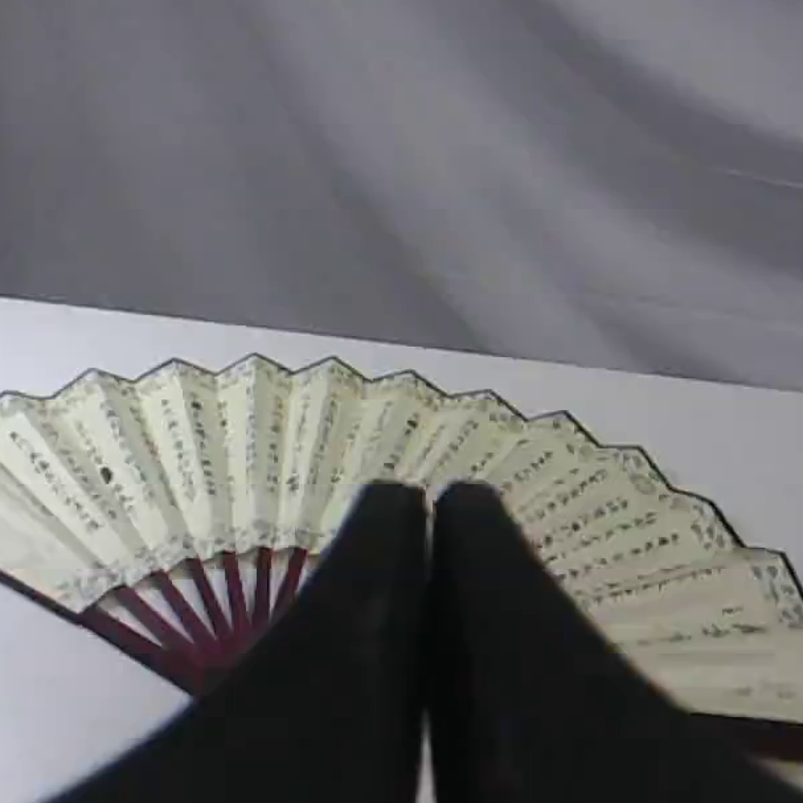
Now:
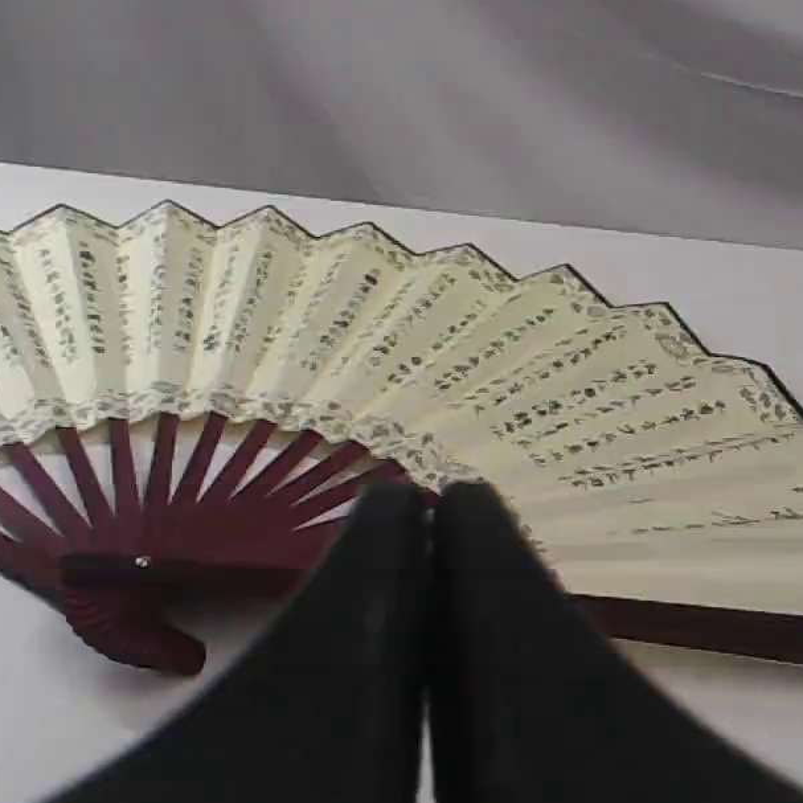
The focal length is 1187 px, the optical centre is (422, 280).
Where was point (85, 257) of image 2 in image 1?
[195, 407]
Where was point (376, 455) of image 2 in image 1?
hidden
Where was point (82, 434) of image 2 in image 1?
[204, 564]
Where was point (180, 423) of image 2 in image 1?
[273, 555]
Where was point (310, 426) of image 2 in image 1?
hidden
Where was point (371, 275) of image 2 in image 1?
[412, 420]
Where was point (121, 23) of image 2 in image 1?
[195, 125]
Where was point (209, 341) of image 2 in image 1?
[291, 483]
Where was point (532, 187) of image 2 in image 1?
[559, 266]
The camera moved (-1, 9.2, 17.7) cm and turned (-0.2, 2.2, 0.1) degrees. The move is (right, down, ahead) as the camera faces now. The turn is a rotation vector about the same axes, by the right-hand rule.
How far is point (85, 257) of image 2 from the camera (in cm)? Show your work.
Match in image 1: (195, 407)
Lens distortion: small
With the camera's turn undone = (195, 407) rotated by (0.2, -2.2, -0.1) degrees = (148, 404)
Disparity in y = 404 - 257 = 147 px
Pixels from centre = 404 - 280 = 124 px
Depth = (focal length × move down - pixels from centre × move ahead) / disparity = (1187 × 9.2 - 124 × 17.7) / 147 = (10920.4 - 2194.8) / 147 = 8725.6 / 147 = 59.4 cm
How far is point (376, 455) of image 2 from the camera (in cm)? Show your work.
Match in image 1: hidden, so can't triangulate
Depth by eye ≈ 46.0 cm
